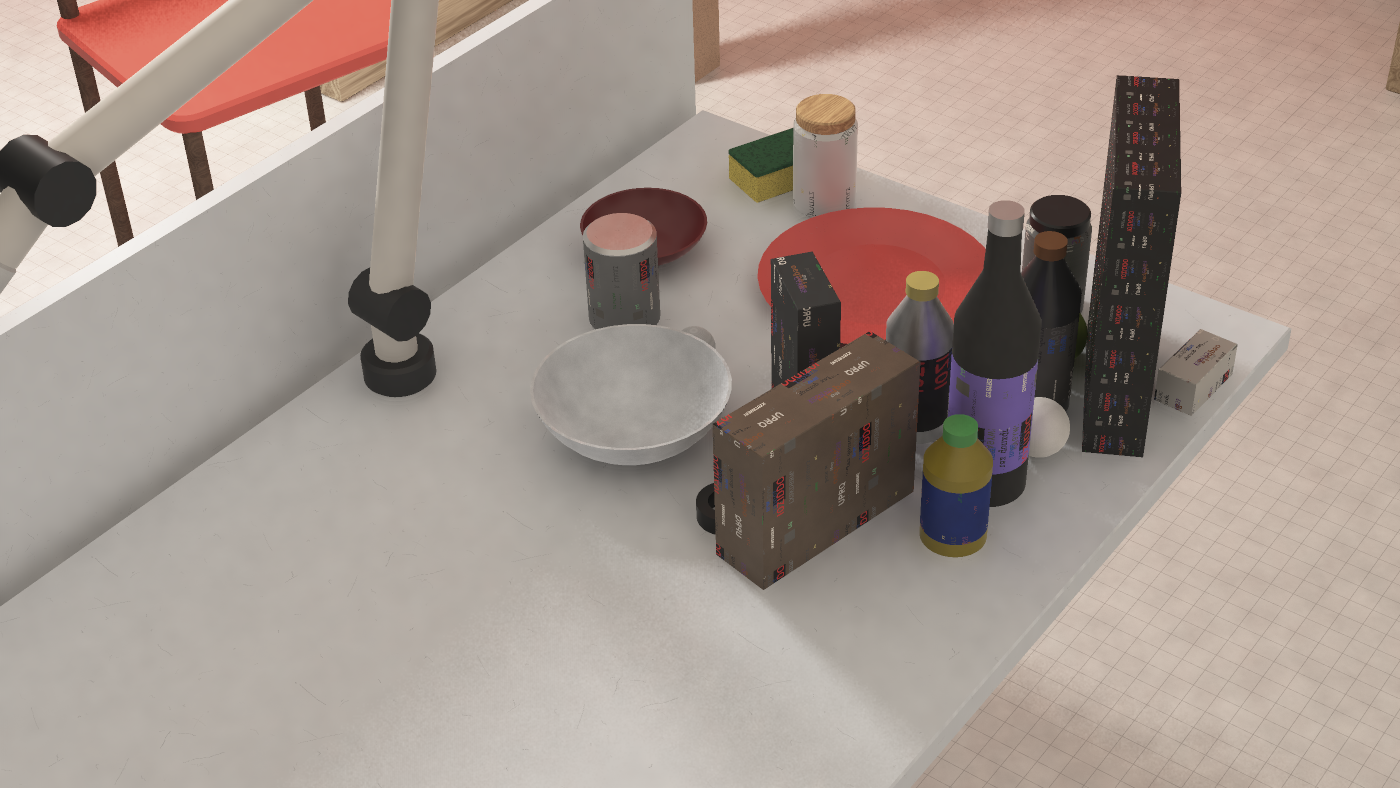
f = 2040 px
the sponge at [763, 166] depth from viewpoint (m): 2.3
farther target (point [1301, 361], the bottle at [956, 490]): point [1301, 361]
point [588, 110] or point [167, 554] farther away: point [588, 110]
closest to lens, point [1131, 338] or point [681, 217]: point [1131, 338]
